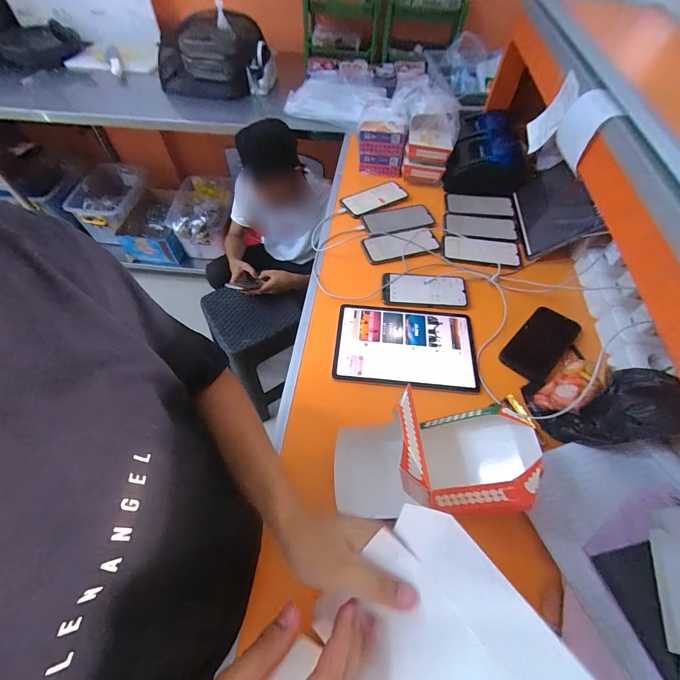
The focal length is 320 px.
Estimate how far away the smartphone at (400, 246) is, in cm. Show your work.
Opposite edges: (364, 252), (436, 238)
Physical size parallel to the image plane ≈ 16.6 cm
Size in the image = √((436 − 364)² + (252 − 238)²) = 73 px
Distance from the camera = focal length × physical size / size in the image = 320 × 16.6 / 73 = 72.8 cm
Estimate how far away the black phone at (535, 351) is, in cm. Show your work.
Opposite edges: (564, 316), (517, 373)
Physical size parallel to the image plane ≈ 13.5 cm
Size in the image = √((564 − 517)² + (373 − 316)²) = 74 px
Distance from the camera = focal length × physical size / size in the image = 320 × 13.5 / 74 = 58.4 cm
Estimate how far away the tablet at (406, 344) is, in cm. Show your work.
Opposite edges: (335, 344), (476, 358)
Physical size parallel to the image plane ≈ 26.0 cm
Size in the image = √((476 − 335)² + (358 − 344)²) = 142 px
Distance from the camera = focal length × physical size / size in the image = 320 × 26.0 / 142 = 58.6 cm
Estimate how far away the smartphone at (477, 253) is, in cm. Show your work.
Opposite edges: (442, 247), (520, 257)
Physical size parallel to the image plane ≈ 17.5 cm
Size in the image = √((520 − 442)² + (257 − 247)²) = 79 px
Distance from the camera = focal length × physical size / size in the image = 320 × 17.5 / 79 = 70.9 cm
